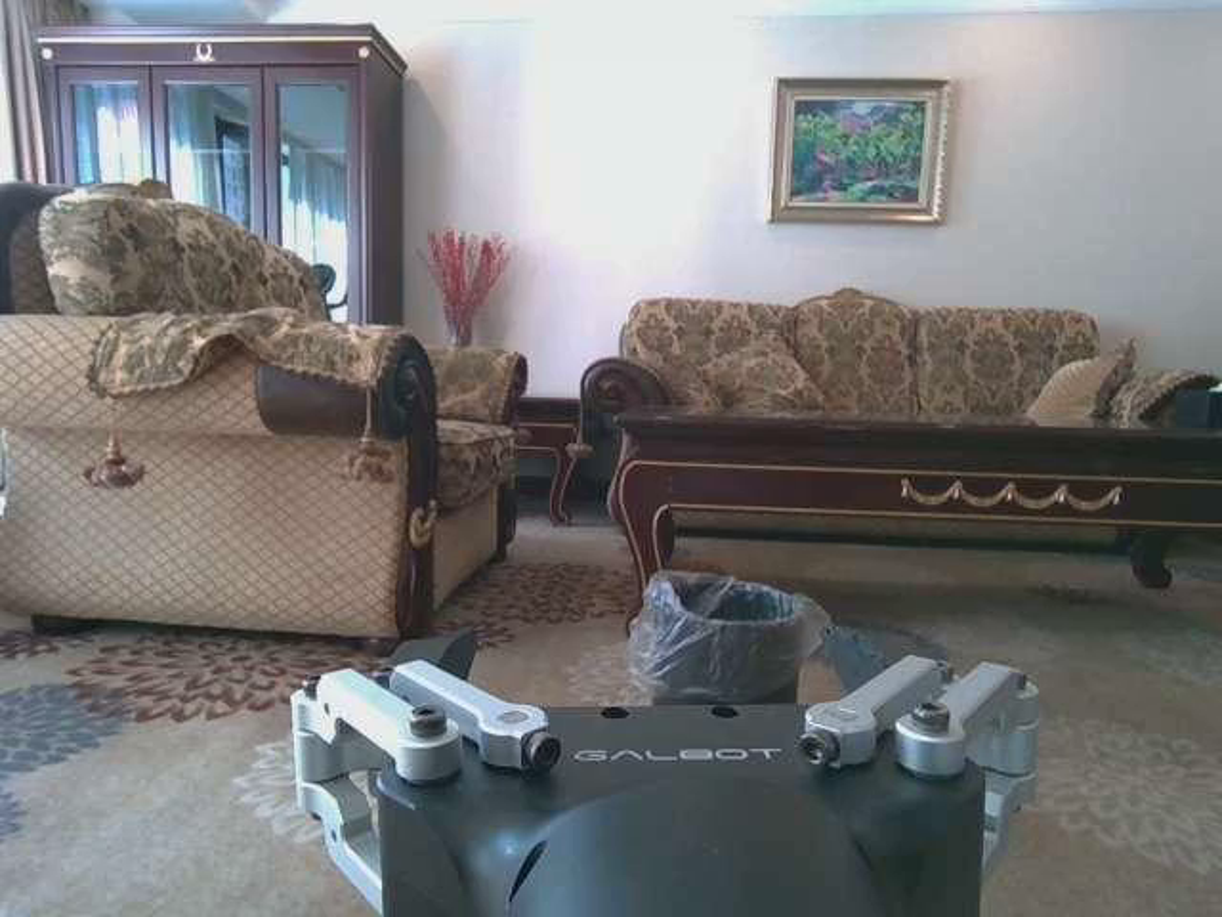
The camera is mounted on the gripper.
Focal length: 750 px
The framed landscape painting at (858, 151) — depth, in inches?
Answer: 136.5 inches.
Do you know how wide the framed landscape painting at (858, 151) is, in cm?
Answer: 79.2 centimetres.
